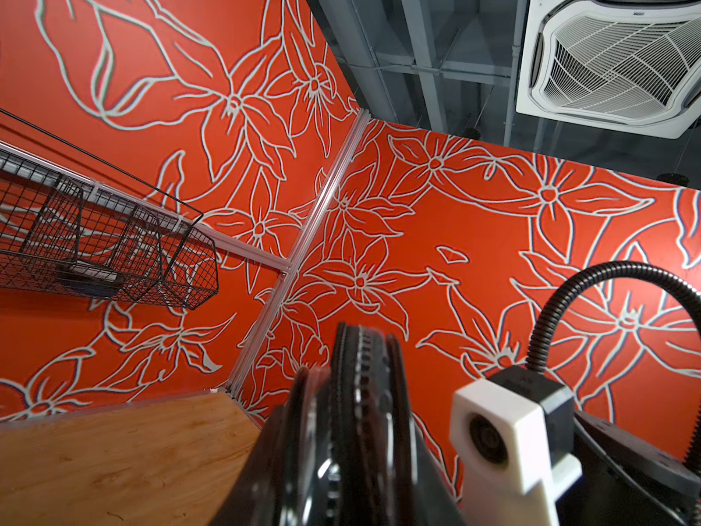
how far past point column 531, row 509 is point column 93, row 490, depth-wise About 13.1 in.
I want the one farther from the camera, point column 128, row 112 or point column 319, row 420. Point column 128, row 112.
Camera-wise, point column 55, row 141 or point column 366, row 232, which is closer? Point column 55, row 141.
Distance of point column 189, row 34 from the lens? About 19.8 in.
